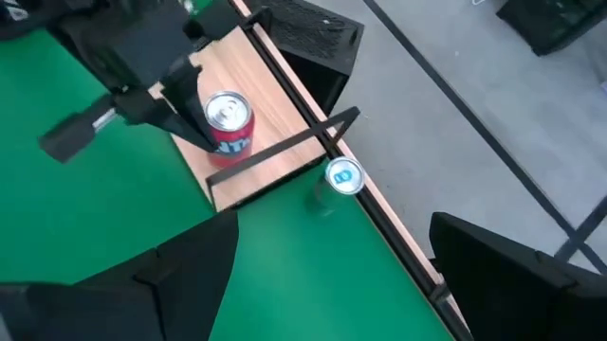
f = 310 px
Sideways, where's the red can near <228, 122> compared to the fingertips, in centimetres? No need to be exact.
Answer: My estimate is 10 centimetres to the left.
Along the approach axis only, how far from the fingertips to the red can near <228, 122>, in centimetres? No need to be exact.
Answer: The red can near <228, 122>: 25 centimetres.
